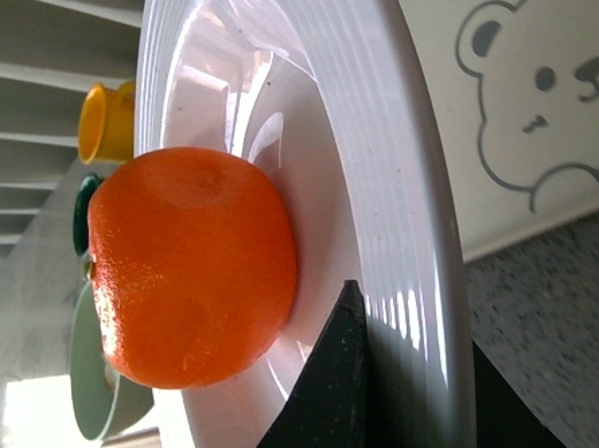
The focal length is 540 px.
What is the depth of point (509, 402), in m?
0.069
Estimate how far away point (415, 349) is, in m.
0.068
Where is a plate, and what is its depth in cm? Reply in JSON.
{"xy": [279, 61], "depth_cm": 15.9}
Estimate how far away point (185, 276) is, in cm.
14.2
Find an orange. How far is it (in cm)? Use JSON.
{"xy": [191, 242], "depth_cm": 14.4}
